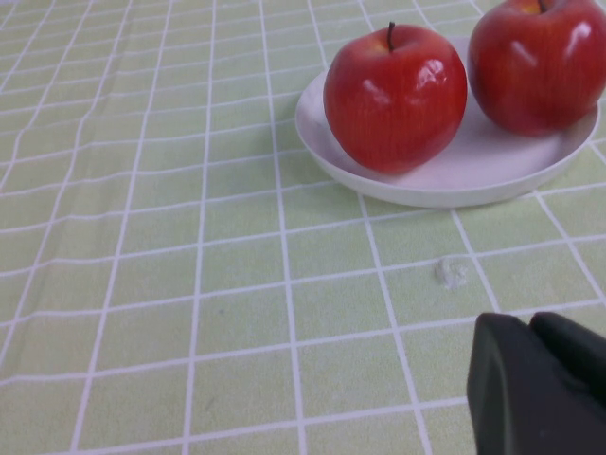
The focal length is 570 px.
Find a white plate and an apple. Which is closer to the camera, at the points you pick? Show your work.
White plate: at (489, 165), depth ~ 34.7 cm
Apple: at (394, 94), depth ~ 29.8 cm
Comparison: 29.8 < 34.7
Closer to the camera: apple
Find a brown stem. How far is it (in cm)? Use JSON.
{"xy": [390, 45], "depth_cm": 31.3}
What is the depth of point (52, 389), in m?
0.269
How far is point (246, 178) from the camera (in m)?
0.372
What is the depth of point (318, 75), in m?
0.460
